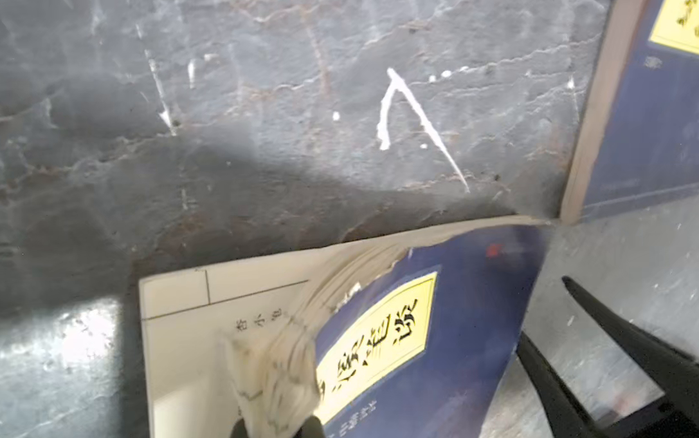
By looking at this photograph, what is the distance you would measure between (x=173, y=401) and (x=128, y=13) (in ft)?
0.319

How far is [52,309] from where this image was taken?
0.096 meters

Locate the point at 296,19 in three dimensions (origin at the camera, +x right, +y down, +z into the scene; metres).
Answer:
(-0.015, -0.052, 0.116)

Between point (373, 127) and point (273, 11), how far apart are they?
0.050m

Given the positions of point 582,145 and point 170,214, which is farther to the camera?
point 582,145

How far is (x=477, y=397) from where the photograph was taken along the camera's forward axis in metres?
0.240

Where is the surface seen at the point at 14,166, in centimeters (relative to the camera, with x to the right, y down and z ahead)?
(-7.2, -1.1, 8.2)

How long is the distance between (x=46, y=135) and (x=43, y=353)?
51 mm

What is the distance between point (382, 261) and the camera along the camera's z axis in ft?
0.498

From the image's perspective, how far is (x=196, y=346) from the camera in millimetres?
119

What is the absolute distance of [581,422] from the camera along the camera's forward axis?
21.6 centimetres

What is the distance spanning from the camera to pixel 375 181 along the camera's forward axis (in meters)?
0.155

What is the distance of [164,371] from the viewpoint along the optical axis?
0.379ft

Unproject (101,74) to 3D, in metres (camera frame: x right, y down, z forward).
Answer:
(-0.056, -0.030, 0.088)

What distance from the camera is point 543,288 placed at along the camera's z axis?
270 millimetres

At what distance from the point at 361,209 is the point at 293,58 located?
56 mm

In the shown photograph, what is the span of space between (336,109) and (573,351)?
10.78 inches

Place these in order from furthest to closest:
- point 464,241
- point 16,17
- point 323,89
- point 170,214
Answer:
point 464,241
point 323,89
point 170,214
point 16,17

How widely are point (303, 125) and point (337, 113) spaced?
0.043 feet

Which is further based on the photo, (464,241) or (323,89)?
(464,241)

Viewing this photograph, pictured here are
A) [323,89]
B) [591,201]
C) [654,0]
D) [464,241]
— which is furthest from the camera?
[591,201]

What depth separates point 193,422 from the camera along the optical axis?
12.5 cm

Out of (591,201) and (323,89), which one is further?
(591,201)
